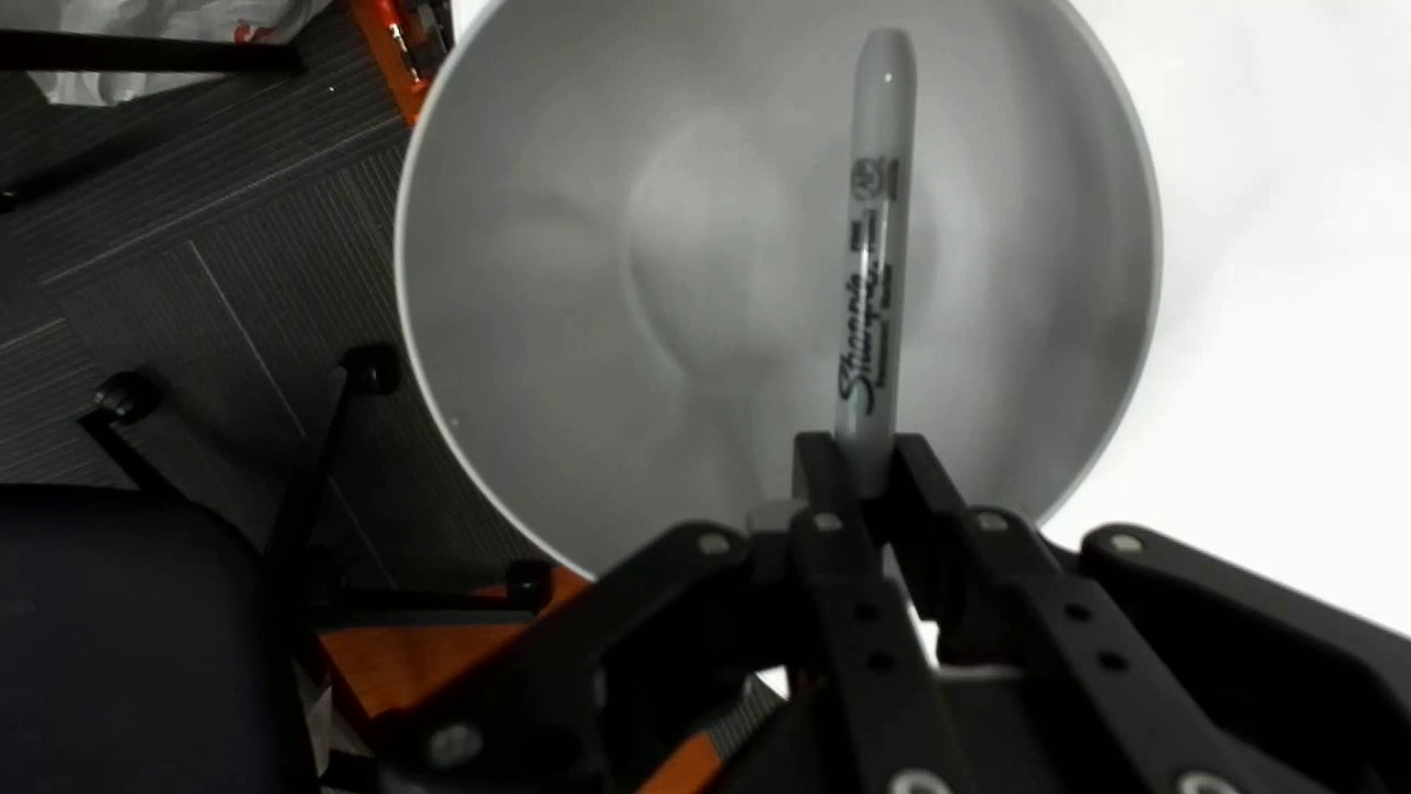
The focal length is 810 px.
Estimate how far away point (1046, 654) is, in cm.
9.1
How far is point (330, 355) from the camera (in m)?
1.08
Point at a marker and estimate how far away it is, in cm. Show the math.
Position in the image: (884, 92)
Opposite edges: (846, 261), (904, 265)
Apparent size = √((904 − 846)² + (265 − 261)²) = 58 px
True size ≈ 1.1 cm
Depth = focal length × true size / apparent size = 810 × 1.1 / 58 = 15.4 cm
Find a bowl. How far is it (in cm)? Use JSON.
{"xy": [624, 200], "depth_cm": 23.6}
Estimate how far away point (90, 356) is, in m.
1.12
